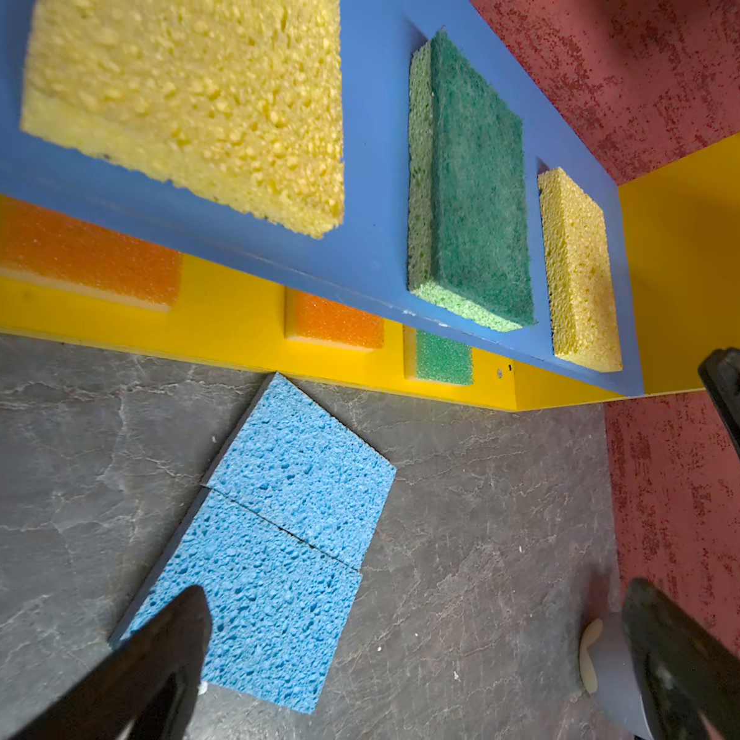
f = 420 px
In the gripper's forward direction, the gap from the tips to the green sponge located at <468, 206> measures 130 mm.
The axial distance from the jaws to the yellow sponge located at <197, 90> is 63 mm.
For the fingers to line up with the orange sponge located at <53, 250>, the hand should shift 156 mm to the left.
The lateral move that lines the hand up with the green sponge located at <468, 206> is 25 mm to the right.
Relative to the camera, the orange sponge located at <53, 250> sits at a depth of 181 mm.
The side of the gripper that the yellow sponge located at <197, 90> is on is the left.
